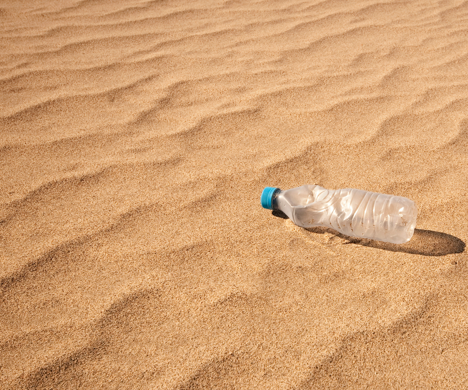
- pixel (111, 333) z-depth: 0.758 m.
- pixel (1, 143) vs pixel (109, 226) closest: Pixel (109, 226).
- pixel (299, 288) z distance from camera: 0.794 m.
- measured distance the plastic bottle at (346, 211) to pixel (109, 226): 0.307 m.
